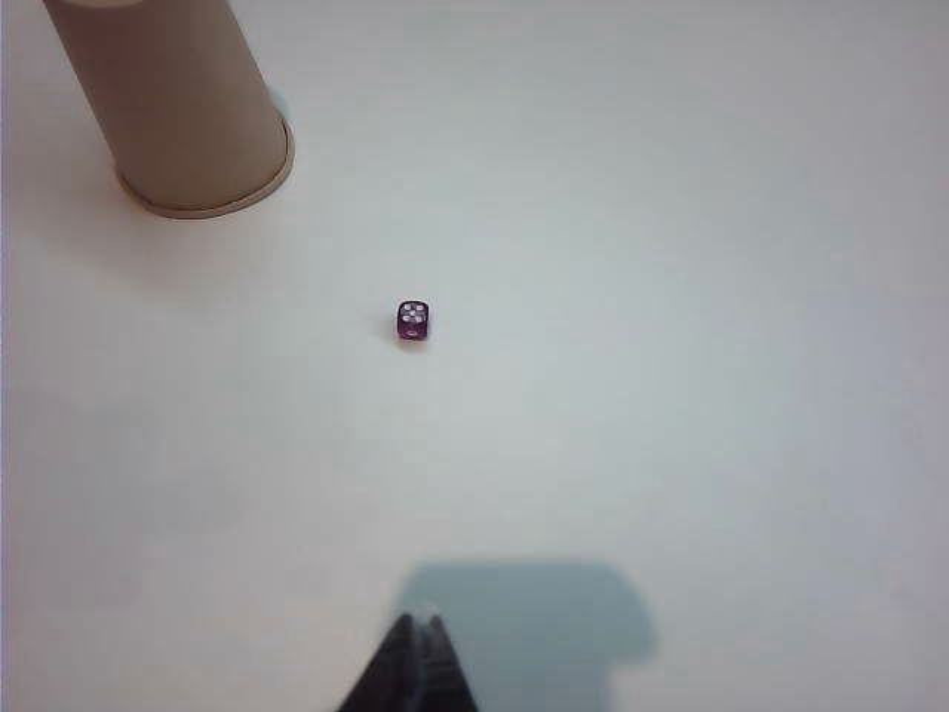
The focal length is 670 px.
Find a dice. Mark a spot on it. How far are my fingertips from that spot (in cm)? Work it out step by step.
Where the fingertips would meet: at (420, 616), depth ~ 9.6 cm
Dice: at (412, 312), depth ~ 26.3 cm
Ahead = object depth - fingertip depth = 26.3 - 9.6 = 16.7 cm
Right of the fingertips ~ -1.8 cm
Down from the fingertips ~ -5.3 cm
Straight-line distance = sqrt(ahead**2 + right**2 + down**2) = sqrt(16.7**2 + (-1.8)**2 + (-5.3)**2) = 17.6 cm
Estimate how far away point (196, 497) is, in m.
0.241
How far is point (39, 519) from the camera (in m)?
0.235
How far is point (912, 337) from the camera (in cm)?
28.2
